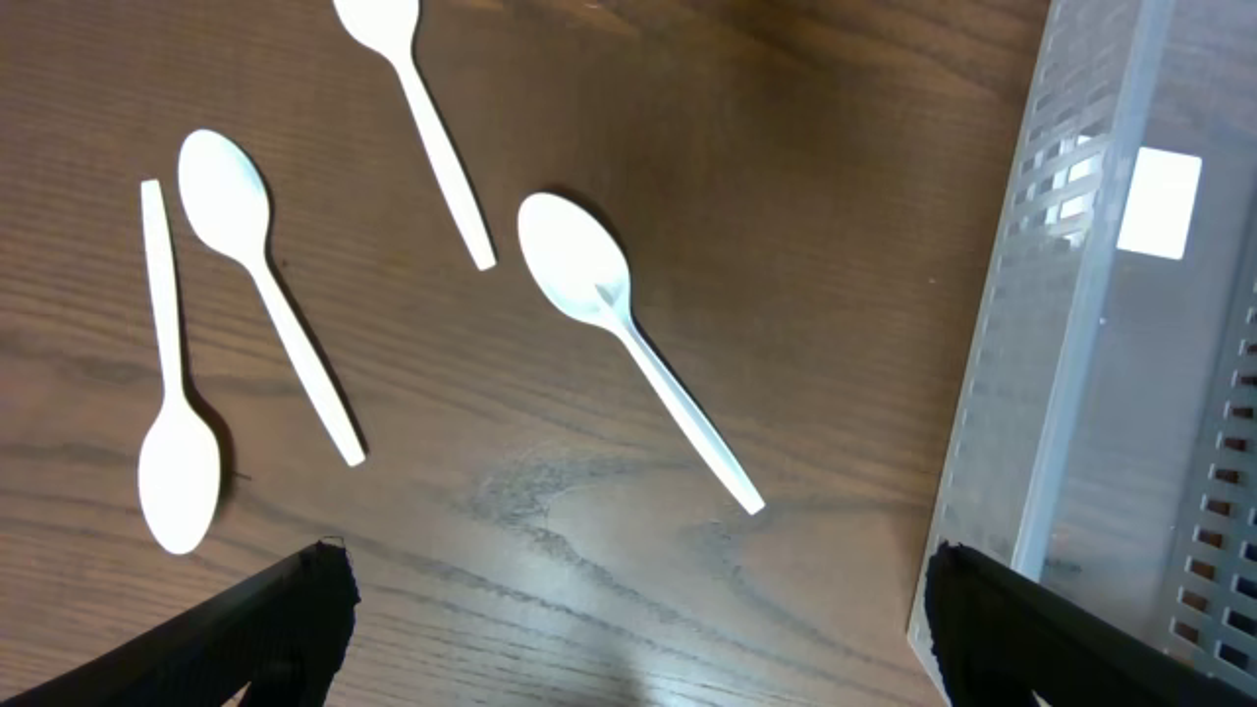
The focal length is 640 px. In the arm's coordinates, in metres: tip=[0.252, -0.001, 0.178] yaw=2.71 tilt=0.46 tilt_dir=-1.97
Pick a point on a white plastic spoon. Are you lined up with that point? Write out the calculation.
White plastic spoon: at (181, 468)
Going straight down, the gripper lands at: (637, 431)
Offset right in the image ≈ -0.203 m
Offset up in the image ≈ -0.019 m
Image right, in the arm's axes = (cos(yaw), sin(yaw)) = (cos(2.71), sin(2.71)) = (-0.908, 0.418)
Image up, in the arm's axes = (-sin(yaw), cos(yaw)) = (-0.418, -0.908)
Move = offset right × image right + offset up × image up = -0.203 × (-0.908, 0.418) + (-0.019) × (-0.418, -0.908) = (0.192, -0.068) m
Target = tip + move = (0.252, -0.001) + (0.192, -0.068) = (0.444, -0.069) m
Distance to move = √(0.192² + (-0.068)²) = 0.204 m
Lined up (within 0.02 m)? 0.204 ≥ 0.02, so no
